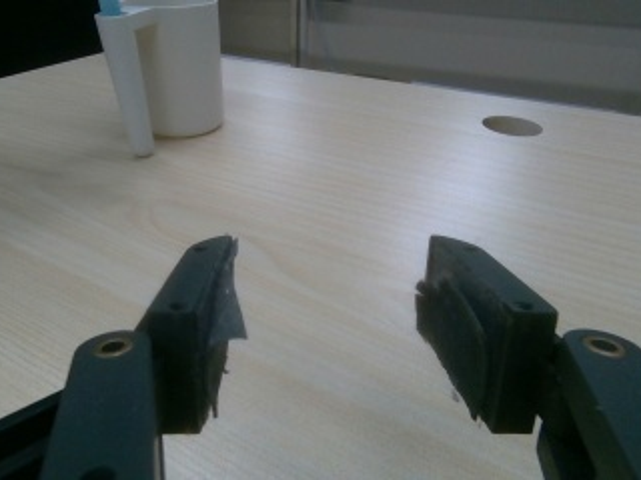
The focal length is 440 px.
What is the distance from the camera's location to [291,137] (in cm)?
35.8

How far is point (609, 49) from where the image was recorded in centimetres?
130.8

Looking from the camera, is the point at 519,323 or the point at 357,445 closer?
the point at 519,323

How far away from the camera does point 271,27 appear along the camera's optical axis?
1.603m

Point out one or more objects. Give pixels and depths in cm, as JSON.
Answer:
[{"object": "white cup", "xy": [171, 69], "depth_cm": 31.1}]

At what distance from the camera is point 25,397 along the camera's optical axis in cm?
15.3

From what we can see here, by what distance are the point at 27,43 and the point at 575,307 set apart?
0.854m

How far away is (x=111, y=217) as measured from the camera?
0.828ft

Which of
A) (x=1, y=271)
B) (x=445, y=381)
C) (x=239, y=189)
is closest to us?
(x=445, y=381)

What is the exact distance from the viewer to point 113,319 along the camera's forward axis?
7.36 inches

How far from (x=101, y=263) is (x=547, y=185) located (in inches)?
11.19

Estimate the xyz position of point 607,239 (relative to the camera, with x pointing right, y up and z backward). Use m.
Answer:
(0.159, 0.001, -0.253)

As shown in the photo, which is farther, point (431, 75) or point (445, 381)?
point (431, 75)

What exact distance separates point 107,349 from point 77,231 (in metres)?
0.205

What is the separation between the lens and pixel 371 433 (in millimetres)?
150

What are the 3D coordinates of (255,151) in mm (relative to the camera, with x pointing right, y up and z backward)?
(-51, 69, -335)

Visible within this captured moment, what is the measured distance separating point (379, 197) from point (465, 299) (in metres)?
0.201

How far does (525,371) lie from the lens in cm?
7.4
